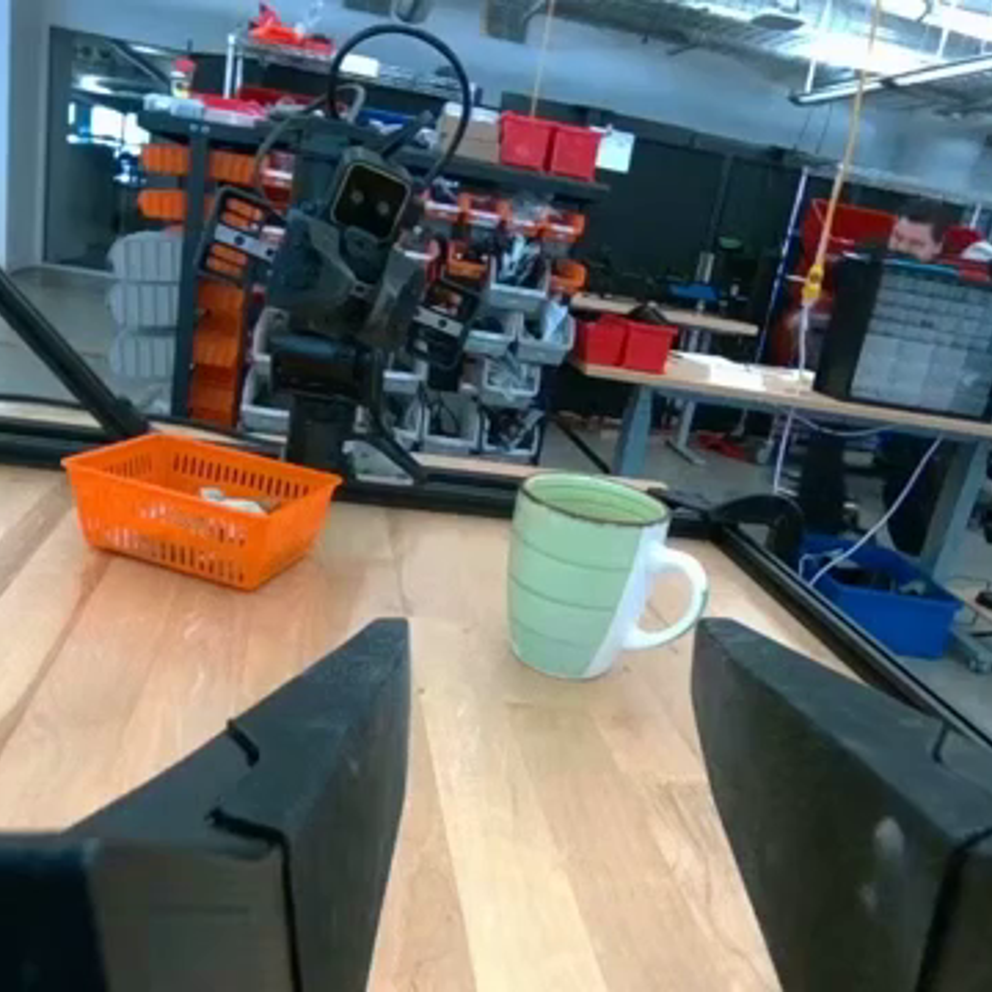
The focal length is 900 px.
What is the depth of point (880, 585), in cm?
279.3
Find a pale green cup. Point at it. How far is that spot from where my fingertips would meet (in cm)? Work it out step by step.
Where the fingertips would meet: pixel (548, 653), depth ≈ 10.9 cm
Pale green cup: pixel (588, 524), depth ≈ 47.5 cm
Ahead = object depth − fingertip depth = 47.5 − 10.9 = 36.6 cm
Right of the fingertips ≈ 5.7 cm
Down from the fingertips ≈ -0.6 cm
Straight-line distance = √(ahead² + right² + down²) = √(36.6² + 5.7² + (-0.6)²) = 37.0 cm
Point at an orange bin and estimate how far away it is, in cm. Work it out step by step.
Location: (147, 519)
Edge pixels: (69, 476), (315, 539)
Size in pixels = √((315 − 69)² + (539 − 476)²) = 254 px
Actual size ≈ 15.9 cm
Depth = focal length × actual size / size in pixels = 900 × 15.9 / 254 = 56.3 cm
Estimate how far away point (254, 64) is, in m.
3.683
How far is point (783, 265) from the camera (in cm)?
438.9
